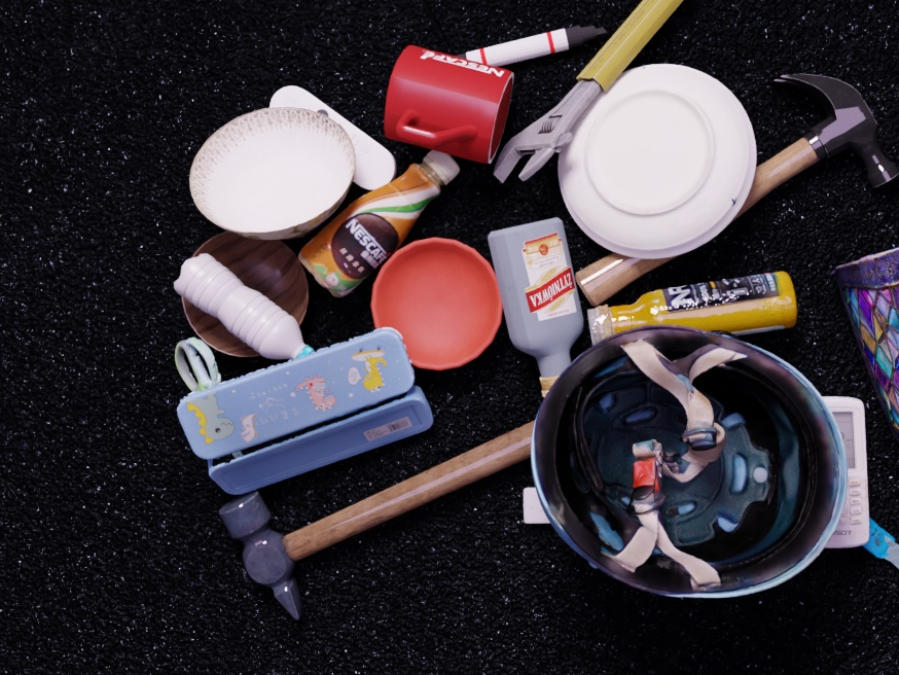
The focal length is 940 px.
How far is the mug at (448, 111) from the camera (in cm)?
83.7
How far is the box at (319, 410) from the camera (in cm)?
85.7
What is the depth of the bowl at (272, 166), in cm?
85.7
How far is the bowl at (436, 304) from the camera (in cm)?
88.5
